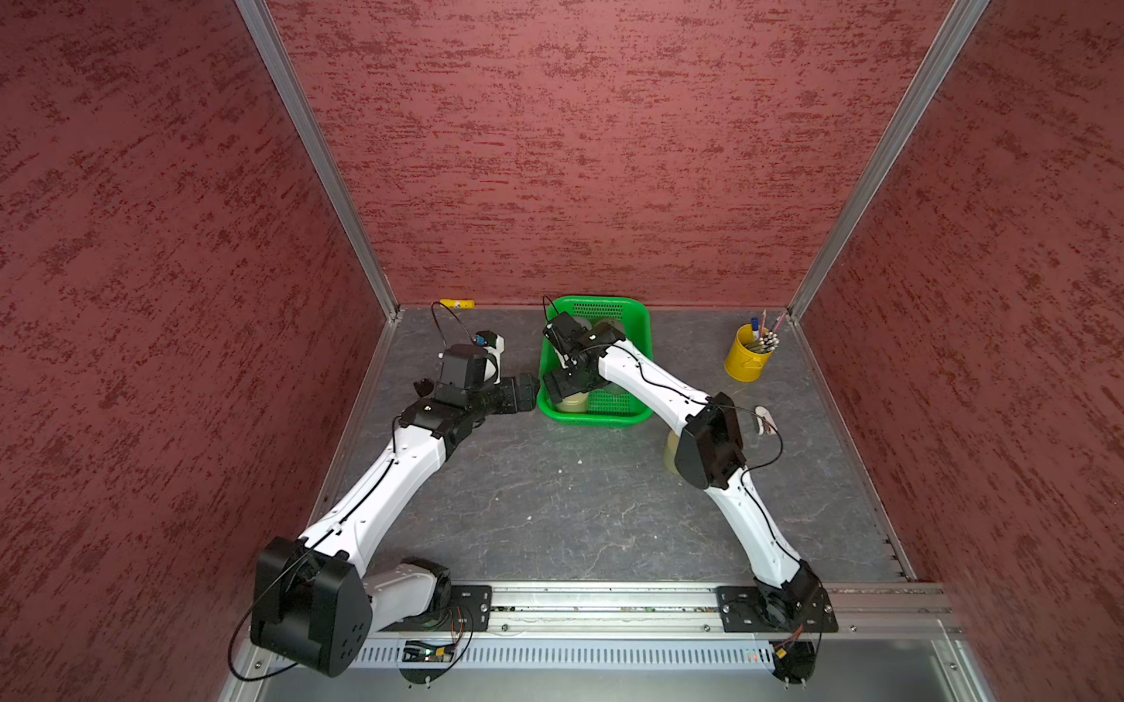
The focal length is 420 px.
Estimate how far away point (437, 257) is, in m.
1.135
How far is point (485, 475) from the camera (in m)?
0.917
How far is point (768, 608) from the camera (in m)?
0.670
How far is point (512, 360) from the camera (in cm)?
111.8
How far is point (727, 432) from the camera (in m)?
0.618
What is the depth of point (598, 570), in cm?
79.9
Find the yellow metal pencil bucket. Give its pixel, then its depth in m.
(743, 363), 1.018 m
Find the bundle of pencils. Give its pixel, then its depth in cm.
(764, 340), 94.1 cm
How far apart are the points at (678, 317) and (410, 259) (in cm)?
76.1
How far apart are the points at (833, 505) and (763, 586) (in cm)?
32.4
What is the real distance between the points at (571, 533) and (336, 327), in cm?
70.9
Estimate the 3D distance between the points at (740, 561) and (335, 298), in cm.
103.8
